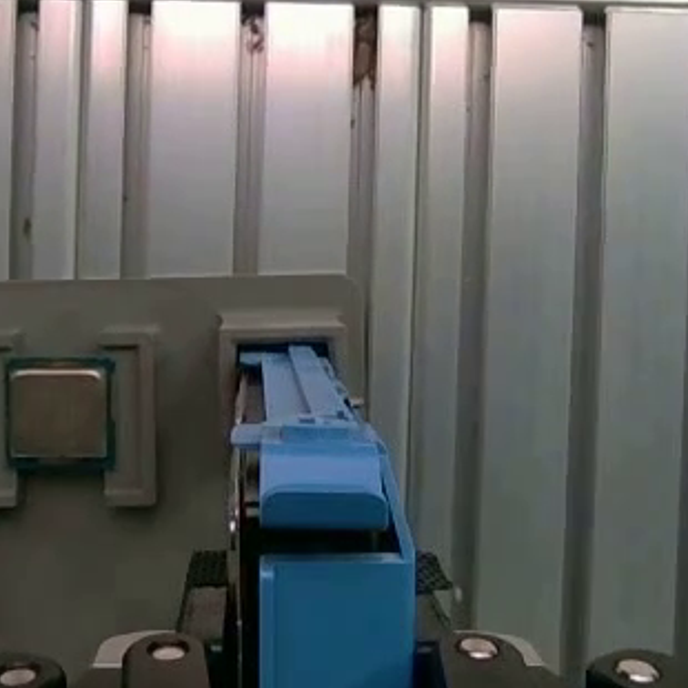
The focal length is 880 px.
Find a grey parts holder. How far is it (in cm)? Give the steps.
Position in the image: (43, 560)
Edge pixels: (55, 283), (67, 667)
Apparent span = sqrt((67 - 55)^2 + (667 - 283)^2) = 384 px
True span: about 13.4 cm
Depth = focal length * true span / apparent span = 880 * 13.4 / 384 = 30.7 cm
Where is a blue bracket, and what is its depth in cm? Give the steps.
Position in the image: (334, 609)
Edge pixels: (260, 558), (410, 544)
Apparent span = sqrt((410 - 260)^2 + (558 - 544)^2) = 151 px
True span: about 2.1 cm
Depth = focal length * true span / apparent span = 880 * 2.1 / 151 = 12.2 cm
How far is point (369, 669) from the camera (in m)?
0.117
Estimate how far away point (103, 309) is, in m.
0.301
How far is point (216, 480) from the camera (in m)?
0.302
